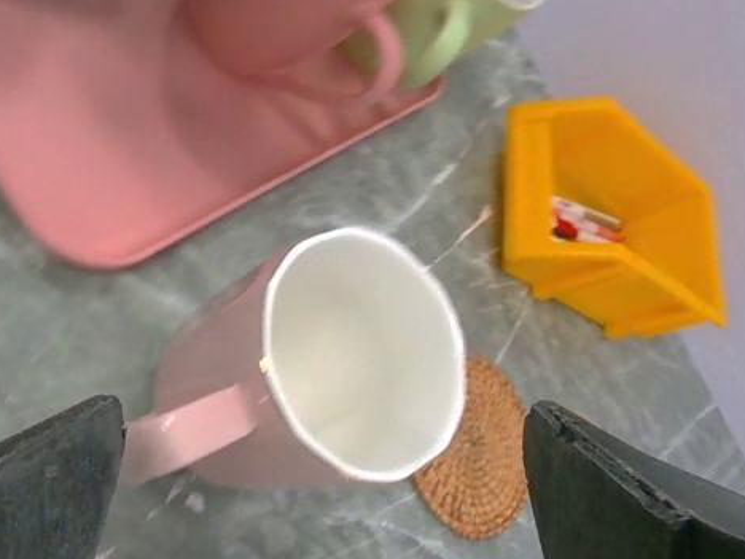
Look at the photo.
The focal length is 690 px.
### If the pink tray at (126, 142) gets towed away from the middle of the image, which side goes first, right or left?
Left

### If this photo were mirrored left to right, would the part of the pink tray at (126, 142) end up on the right half?
Yes

### If objects in the photo were listed from top to bottom, which of the pale pink cup at (309, 373) or the woven-textured disc at (468, 481) would come earlier?
The pale pink cup

### If a divider were set up midway between the pale pink cup at (309, 373) and the woven-textured disc at (468, 481), which compartment would the pale pink cup at (309, 373) end up in, from the camera's view: left or right?
Left

### If the woven-textured disc at (468, 481) rolls and bumps the pale pink cup at (309, 373), does the pale pink cup at (309, 373) get pushed left or right as the camera sees it?
Left

